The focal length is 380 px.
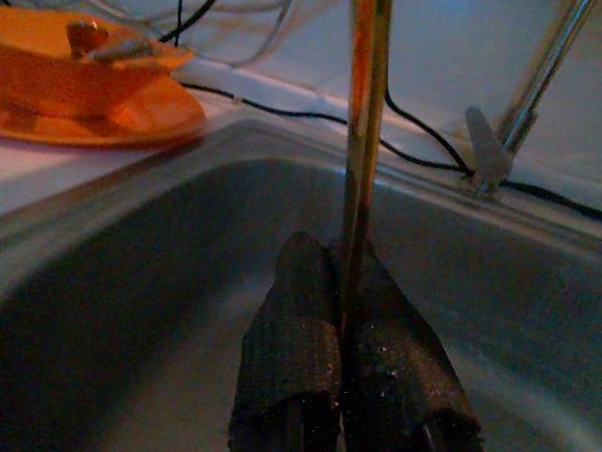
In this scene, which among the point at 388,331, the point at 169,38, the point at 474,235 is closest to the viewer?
the point at 388,331

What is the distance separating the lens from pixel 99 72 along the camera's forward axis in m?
0.253

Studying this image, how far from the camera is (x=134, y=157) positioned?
0.267m

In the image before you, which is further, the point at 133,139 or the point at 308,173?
the point at 308,173

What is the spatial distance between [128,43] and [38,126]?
91 mm

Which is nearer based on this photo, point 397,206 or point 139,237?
point 139,237

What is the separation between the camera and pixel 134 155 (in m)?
0.269

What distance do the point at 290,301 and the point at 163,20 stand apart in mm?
464

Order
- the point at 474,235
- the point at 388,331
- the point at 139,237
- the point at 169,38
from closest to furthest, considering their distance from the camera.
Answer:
the point at 388,331 < the point at 139,237 < the point at 474,235 < the point at 169,38

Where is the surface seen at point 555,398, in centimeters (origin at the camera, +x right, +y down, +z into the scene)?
(24.7, 17.0, 36.2)

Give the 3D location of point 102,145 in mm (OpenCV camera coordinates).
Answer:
(-139, -55, 264)

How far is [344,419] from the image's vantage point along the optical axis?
6.2 centimetres

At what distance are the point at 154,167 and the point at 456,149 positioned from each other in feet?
0.968

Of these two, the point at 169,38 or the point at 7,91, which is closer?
the point at 7,91

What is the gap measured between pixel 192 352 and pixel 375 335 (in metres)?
0.291

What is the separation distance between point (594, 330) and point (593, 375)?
1.75 inches

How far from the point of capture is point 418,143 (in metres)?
0.399

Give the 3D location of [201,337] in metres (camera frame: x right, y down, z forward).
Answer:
(-0.087, 0.101, 0.331)

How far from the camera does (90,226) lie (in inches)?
7.60

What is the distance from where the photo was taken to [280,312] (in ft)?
0.209

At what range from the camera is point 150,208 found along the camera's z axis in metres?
0.234

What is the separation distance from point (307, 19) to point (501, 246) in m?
0.294

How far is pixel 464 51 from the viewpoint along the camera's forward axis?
35.0 cm
